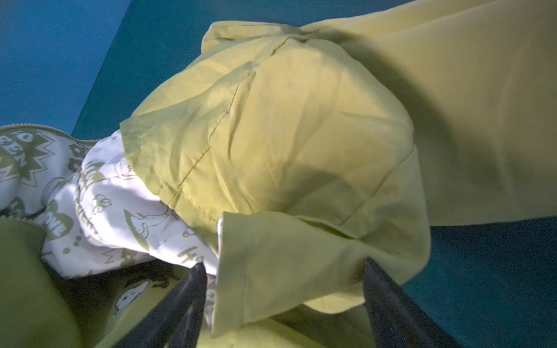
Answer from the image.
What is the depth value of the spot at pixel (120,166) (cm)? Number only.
15.4
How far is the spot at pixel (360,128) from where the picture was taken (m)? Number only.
0.118
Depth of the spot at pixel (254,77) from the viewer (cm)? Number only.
14.2
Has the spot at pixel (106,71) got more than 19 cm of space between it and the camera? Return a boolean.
True
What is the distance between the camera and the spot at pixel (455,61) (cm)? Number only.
13.4
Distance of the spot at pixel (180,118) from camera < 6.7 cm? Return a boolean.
False
